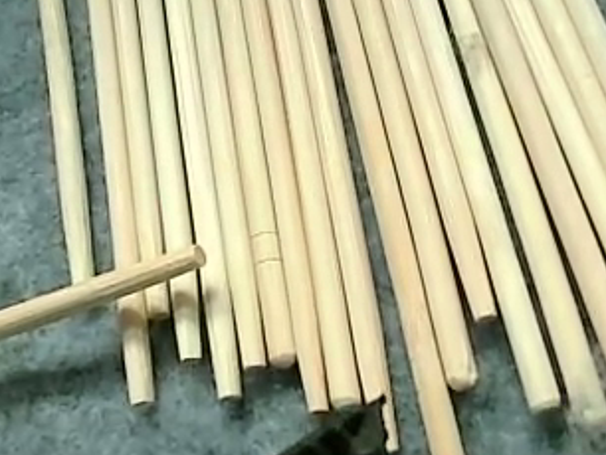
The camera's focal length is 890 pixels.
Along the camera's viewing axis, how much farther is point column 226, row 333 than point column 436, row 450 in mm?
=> ~23 mm
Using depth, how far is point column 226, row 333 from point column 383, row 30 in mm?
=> ~69 mm
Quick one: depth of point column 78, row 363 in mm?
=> ~192 mm
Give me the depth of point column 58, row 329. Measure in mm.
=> ~197 mm
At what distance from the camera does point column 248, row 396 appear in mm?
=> ~174 mm
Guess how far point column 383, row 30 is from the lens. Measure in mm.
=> ~186 mm
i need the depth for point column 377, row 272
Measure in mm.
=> ~173 mm
